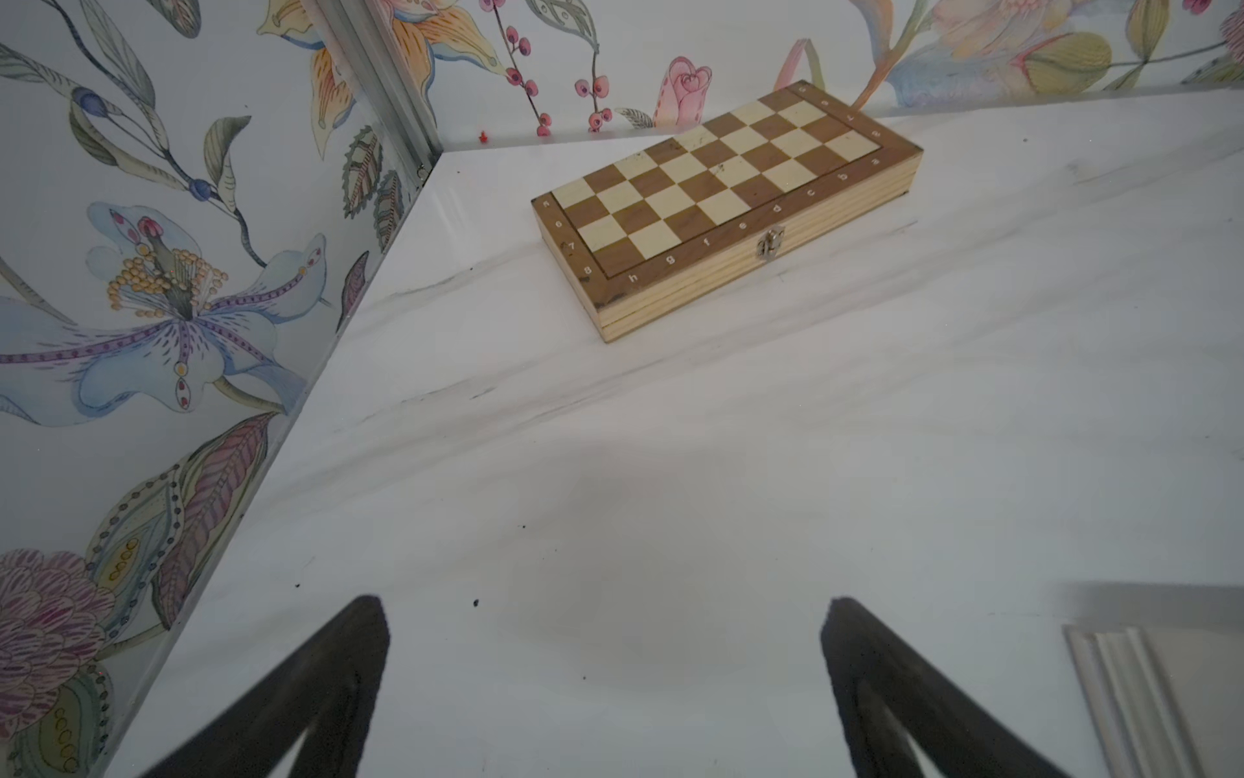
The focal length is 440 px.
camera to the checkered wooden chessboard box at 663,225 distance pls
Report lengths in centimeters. Somewhere near 27.9 cm.
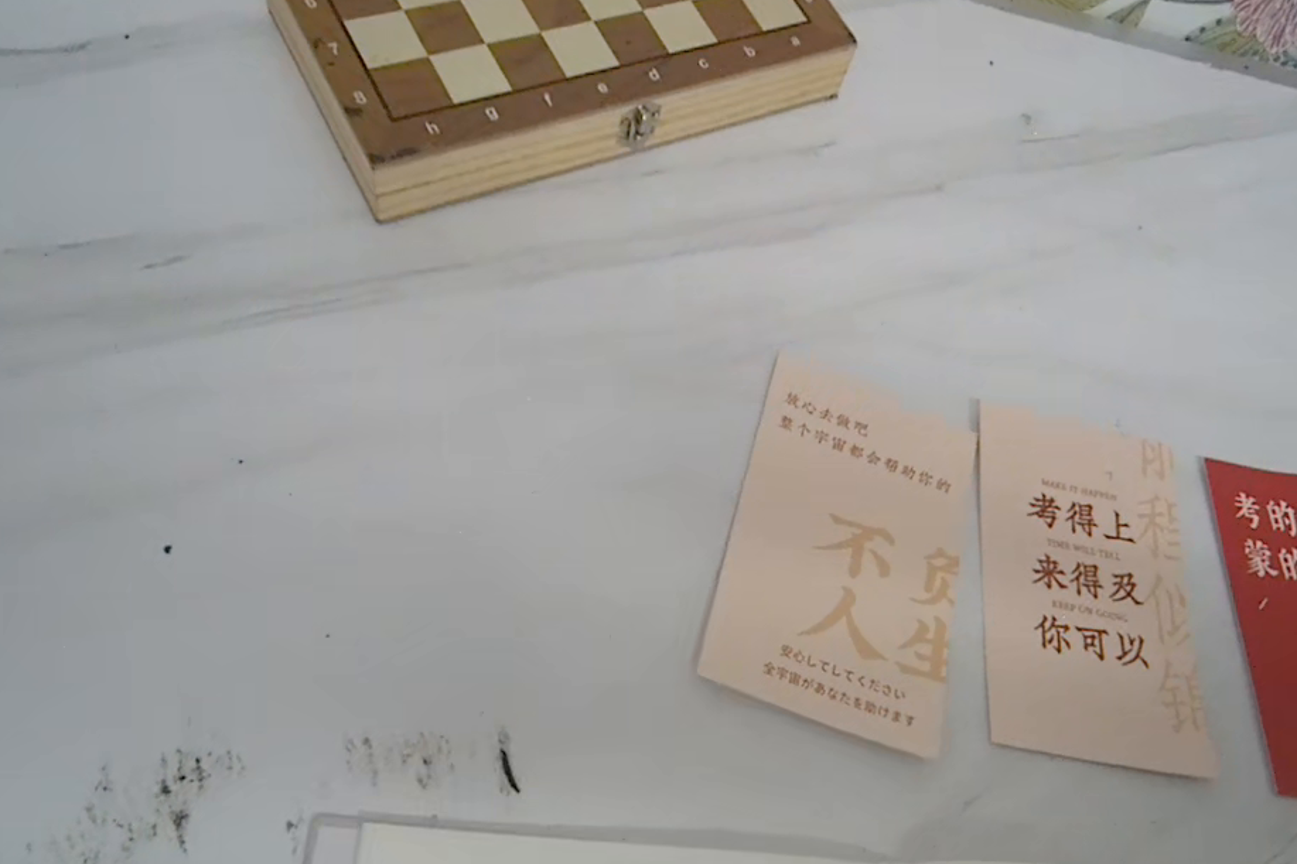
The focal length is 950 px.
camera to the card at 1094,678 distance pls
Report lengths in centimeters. Somewhere near 37.4 cm.
